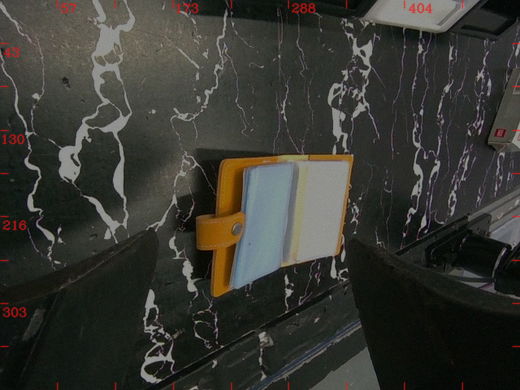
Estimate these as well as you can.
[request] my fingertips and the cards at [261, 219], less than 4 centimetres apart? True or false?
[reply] false
